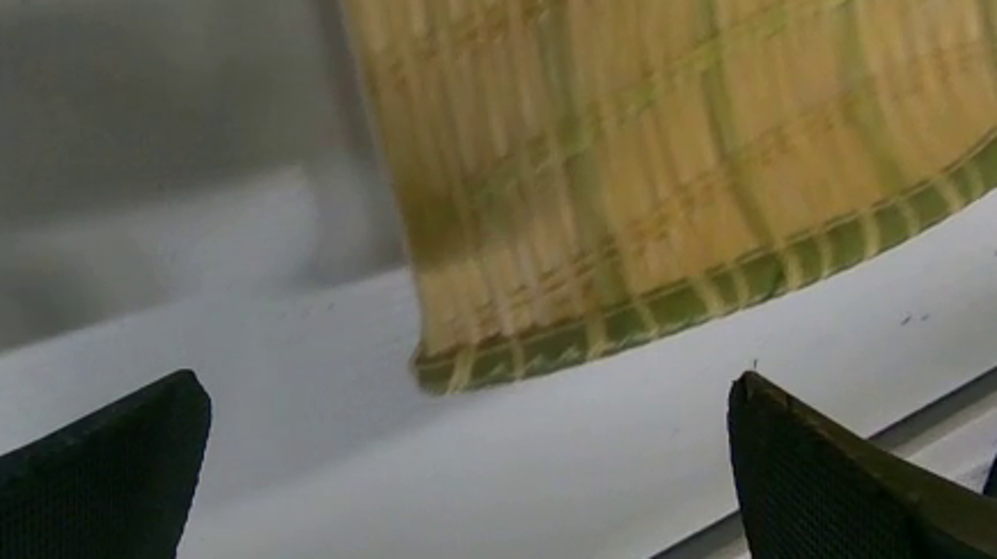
Operator: Is the woven yellow bamboo tray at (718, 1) less than 0.2 m from where the fingers end?
Robot: yes
